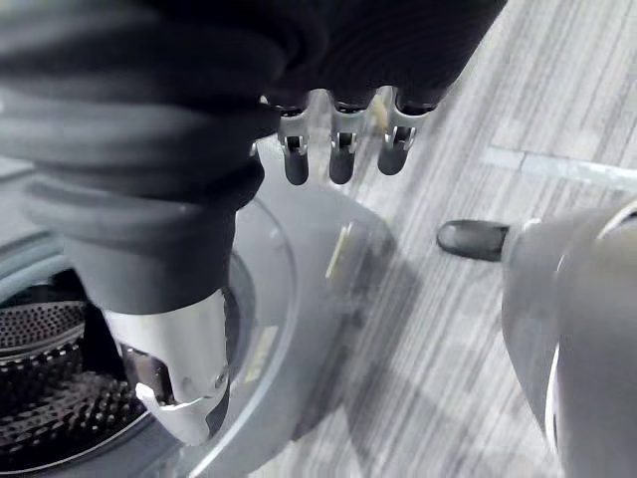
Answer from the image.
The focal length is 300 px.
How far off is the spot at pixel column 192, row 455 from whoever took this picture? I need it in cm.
Roughly 41.4 cm from the viewpoint.
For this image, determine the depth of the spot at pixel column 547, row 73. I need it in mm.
Roughly 502 mm from the viewpoint.
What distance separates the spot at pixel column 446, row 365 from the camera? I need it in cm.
The spot at pixel column 446, row 365 sits about 54.2 cm away.
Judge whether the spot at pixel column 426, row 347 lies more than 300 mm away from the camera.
yes
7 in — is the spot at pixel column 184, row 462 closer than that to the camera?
no
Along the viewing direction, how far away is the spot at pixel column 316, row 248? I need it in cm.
About 46.1 cm from the camera.
